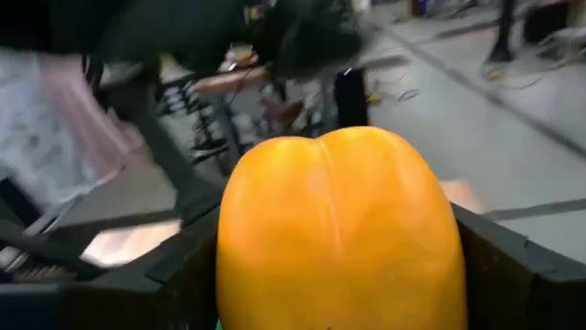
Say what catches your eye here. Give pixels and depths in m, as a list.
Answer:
- yellow pepper [339, 234]: 0.072 m

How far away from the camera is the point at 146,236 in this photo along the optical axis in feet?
1.960

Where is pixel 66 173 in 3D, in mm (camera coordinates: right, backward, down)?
(-1871, -2508, 67)

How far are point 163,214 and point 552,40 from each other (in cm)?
377.8

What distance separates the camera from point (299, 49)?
17.3 cm

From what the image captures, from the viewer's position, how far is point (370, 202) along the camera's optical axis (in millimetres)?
73

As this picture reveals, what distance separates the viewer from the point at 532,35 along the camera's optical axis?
10.491 ft

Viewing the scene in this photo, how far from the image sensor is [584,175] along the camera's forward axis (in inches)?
62.87

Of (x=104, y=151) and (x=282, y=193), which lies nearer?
(x=282, y=193)

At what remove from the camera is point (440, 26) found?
4.274 m

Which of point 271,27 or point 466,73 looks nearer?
point 271,27

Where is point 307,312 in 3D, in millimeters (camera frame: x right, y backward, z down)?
(3, -69, 33)

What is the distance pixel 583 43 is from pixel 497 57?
25.22 inches

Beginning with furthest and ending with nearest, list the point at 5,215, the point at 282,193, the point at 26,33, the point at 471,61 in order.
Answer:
1. the point at 471,61
2. the point at 5,215
3. the point at 26,33
4. the point at 282,193

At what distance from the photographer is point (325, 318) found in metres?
0.068

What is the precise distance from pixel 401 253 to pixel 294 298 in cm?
2.6

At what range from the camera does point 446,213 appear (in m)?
0.077

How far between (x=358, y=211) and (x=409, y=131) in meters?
2.456
